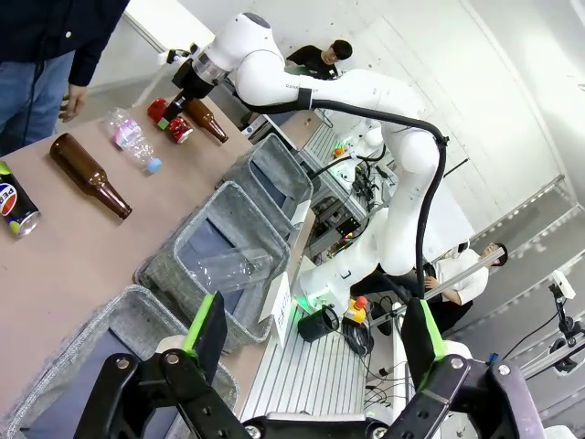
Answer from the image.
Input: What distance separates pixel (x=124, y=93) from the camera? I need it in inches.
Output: 72.3in
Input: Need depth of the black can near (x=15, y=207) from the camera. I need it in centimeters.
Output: 34.3cm
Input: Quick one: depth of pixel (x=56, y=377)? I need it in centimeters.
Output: 26.5cm
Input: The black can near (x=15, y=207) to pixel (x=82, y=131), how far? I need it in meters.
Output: 0.267m
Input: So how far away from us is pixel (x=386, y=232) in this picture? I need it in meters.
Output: 0.884m
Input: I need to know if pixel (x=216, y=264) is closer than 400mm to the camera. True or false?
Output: false
